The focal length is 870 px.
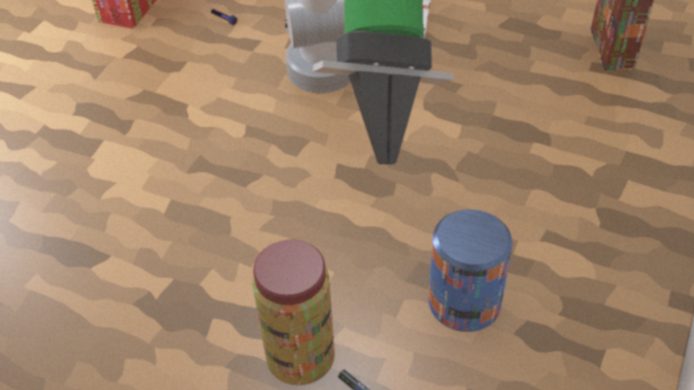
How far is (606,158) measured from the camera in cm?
103.2

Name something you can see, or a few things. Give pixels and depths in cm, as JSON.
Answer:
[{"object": "can", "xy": [468, 269], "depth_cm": 79.8}, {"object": "jar", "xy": [294, 311], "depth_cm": 74.4}, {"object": "battery", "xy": [358, 387], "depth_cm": 82.8}]

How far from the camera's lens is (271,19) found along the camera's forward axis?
1231 millimetres

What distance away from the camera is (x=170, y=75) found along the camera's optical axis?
3.797ft

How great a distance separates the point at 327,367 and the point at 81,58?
60.6 cm

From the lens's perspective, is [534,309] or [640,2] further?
[640,2]

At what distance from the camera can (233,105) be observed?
1114mm

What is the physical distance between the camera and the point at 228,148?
106.1cm

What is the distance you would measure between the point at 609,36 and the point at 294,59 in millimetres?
400

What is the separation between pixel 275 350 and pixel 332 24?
437 mm

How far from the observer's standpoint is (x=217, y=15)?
1232mm

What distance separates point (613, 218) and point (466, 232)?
23.6 centimetres

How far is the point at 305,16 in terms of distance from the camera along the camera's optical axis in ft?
3.437

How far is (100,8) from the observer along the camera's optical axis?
47.92 inches

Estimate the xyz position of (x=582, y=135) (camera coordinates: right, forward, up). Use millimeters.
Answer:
(284, 1058, 71)

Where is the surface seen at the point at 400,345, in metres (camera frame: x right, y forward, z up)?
(0.053, 0.869, -0.150)

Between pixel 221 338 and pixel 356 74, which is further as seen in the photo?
pixel 221 338

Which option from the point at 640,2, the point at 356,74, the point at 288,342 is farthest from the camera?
the point at 640,2
